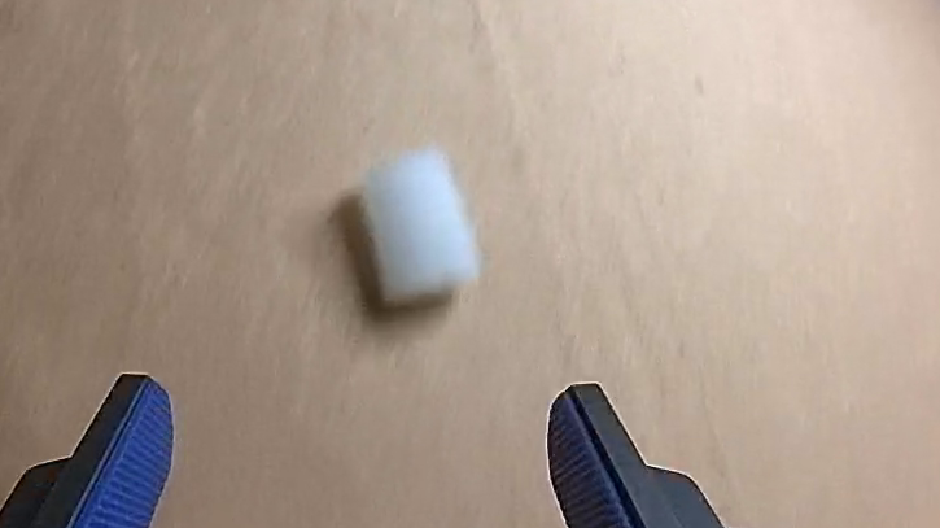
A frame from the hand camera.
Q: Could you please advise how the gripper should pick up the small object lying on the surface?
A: Centre the open jaws over it, line them up with its two longer sides, and close them gently.
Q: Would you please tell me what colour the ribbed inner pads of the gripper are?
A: The ribbed inner pads are blue.
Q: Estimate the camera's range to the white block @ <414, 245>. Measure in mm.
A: approximately 164 millimeters
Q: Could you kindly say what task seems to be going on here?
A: The gripper seems to be approaching a small object with its jaws open, probably to pick it up.
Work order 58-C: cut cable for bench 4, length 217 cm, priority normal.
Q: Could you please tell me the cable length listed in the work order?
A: The listed cable length is 217 cm.
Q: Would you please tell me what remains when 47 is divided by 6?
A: The remainder is 5, since 6 times 7 is 42.
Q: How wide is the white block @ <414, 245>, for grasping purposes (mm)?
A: approximately 22 millimeters
